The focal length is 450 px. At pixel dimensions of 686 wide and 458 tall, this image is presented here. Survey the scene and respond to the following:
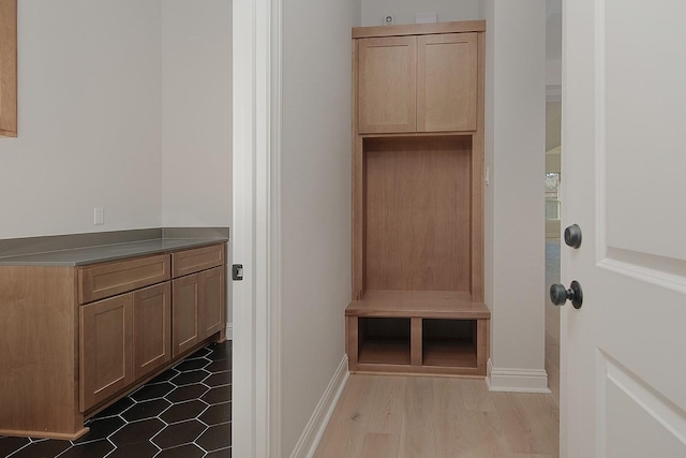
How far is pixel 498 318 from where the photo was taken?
9.10 ft

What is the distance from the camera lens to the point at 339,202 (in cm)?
279

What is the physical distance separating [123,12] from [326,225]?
7.93ft

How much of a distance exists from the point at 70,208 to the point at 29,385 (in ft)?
3.64

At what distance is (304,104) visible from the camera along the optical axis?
1.93 meters

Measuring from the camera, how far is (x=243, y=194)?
1456mm

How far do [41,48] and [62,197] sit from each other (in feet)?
2.85

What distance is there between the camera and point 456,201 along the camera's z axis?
361cm

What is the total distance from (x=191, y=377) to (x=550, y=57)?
17.6 feet

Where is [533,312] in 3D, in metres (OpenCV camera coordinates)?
(1.15, 0.51, 2.75)

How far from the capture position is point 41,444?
7.10 feet

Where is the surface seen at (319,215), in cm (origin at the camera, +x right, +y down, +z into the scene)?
(-11, -7, 223)

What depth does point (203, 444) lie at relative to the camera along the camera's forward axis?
2166 millimetres

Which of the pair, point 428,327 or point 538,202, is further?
point 428,327

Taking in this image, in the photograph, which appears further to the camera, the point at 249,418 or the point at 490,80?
the point at 490,80

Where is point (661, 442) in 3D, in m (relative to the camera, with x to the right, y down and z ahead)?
(0.52, 0.35, 0.75)

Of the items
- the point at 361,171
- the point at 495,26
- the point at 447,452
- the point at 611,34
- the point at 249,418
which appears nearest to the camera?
the point at 611,34

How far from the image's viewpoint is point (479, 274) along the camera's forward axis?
3.20 metres

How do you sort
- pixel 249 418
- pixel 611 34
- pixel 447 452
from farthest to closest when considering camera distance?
pixel 447 452, pixel 249 418, pixel 611 34

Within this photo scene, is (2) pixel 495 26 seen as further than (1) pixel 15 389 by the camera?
Yes

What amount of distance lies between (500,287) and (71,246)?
2669 mm

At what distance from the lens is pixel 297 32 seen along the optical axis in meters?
1.81

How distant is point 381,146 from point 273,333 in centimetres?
242
